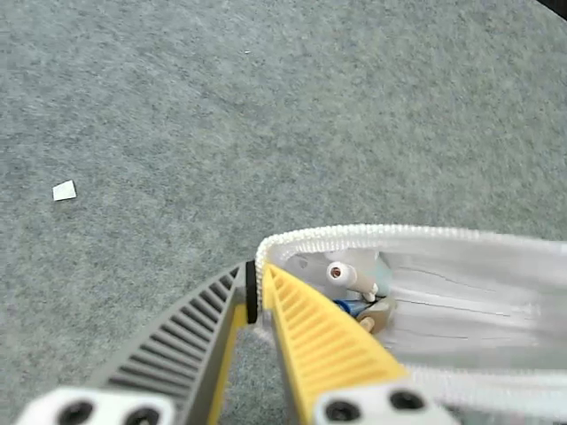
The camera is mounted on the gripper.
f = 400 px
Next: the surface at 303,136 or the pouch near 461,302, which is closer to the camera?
pouch near 461,302

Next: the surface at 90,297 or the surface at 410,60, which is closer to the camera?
surface at 90,297

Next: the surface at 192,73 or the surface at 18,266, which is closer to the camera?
surface at 18,266

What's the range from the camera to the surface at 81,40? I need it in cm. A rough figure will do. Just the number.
31

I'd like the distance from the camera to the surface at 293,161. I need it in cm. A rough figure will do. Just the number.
32

